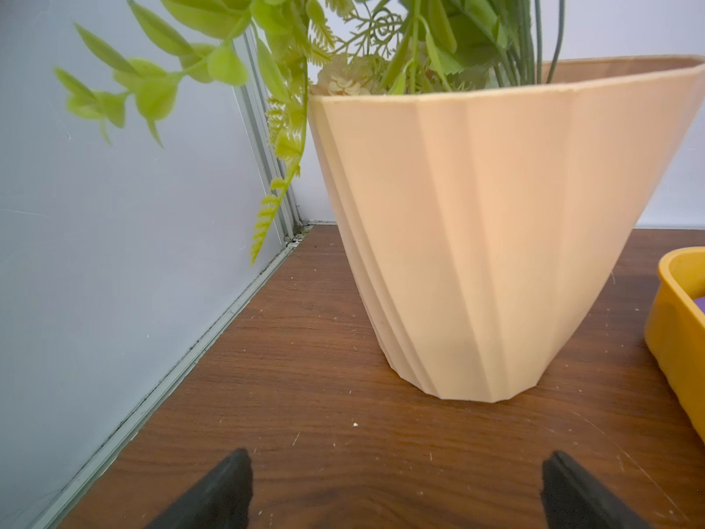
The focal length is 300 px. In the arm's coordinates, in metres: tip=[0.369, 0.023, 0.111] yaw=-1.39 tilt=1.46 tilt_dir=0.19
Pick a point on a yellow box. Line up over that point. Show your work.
Yellow box: at (703, 366)
Where the gripper would land: below the picture
Error right in the picture ≈ 0.178 m
Error up in the picture ≈ 0.064 m
Picture right, in the arm's axes = (cos(yaw), sin(yaw)) = (cos(-1.39), sin(-1.39)) = (0.180, -0.984)
Picture up, in the arm's axes = (-sin(yaw), cos(yaw)) = (0.984, 0.180)
Move = error right × picture right + error up × picture up = 0.178 × (0.180, -0.984) + 0.064 × (0.984, 0.180) = (0.095, -0.164) m
New position = tip + move = (0.369, 0.023) + (0.095, -0.164) = (0.464, -0.141) m
Length of the move = √(0.095² + (-0.164)²) = 0.190 m
Lined up before moving (within 0.02 m)? 0.190 ≥ 0.02, so no
